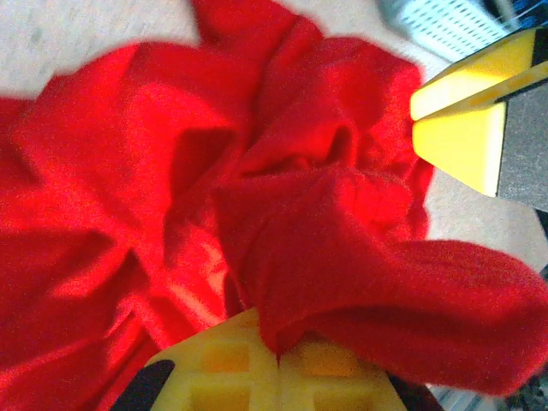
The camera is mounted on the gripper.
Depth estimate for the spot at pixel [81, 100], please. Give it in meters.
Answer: 0.150 meters or so.
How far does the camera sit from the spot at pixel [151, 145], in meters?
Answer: It's roughly 0.160 meters from the lens.
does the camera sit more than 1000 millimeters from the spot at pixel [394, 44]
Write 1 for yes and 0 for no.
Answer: 0
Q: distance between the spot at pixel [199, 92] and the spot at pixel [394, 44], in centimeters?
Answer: Around 36.7 centimeters, point to point.
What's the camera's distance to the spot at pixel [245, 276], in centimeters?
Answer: 8.2 centimeters, roughly.
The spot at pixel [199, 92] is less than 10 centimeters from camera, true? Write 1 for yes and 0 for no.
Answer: 0
